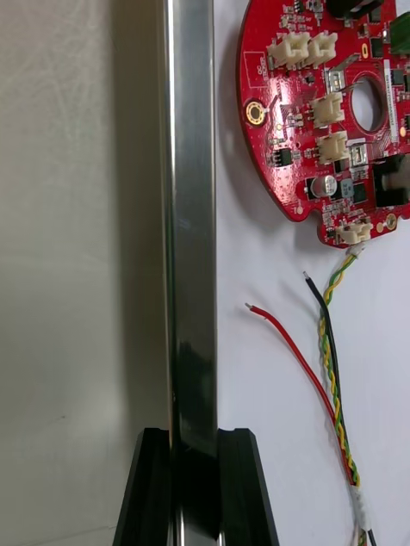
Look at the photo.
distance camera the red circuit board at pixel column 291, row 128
~4.5 in
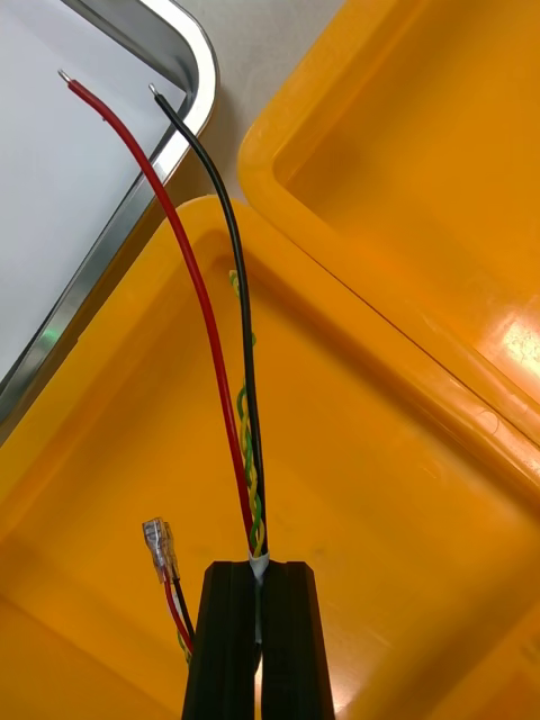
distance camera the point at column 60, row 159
~9.8 in
